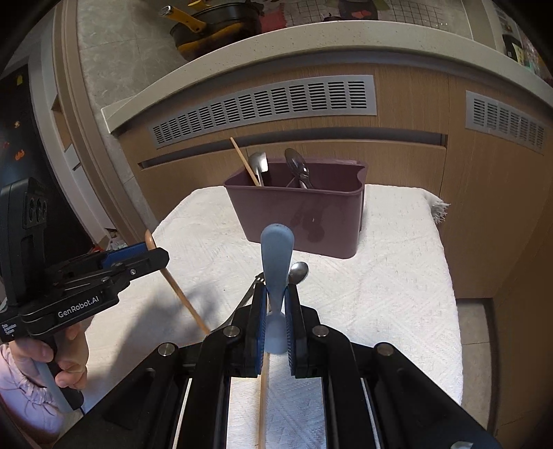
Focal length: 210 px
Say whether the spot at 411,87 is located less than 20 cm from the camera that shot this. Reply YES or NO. NO.
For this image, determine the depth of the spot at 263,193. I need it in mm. 260 mm.
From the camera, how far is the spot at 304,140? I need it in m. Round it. 0.41 m.
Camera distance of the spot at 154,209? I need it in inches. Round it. 29 in.
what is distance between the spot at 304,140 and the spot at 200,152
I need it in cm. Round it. 28 cm.
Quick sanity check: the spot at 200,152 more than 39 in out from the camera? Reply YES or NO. NO.
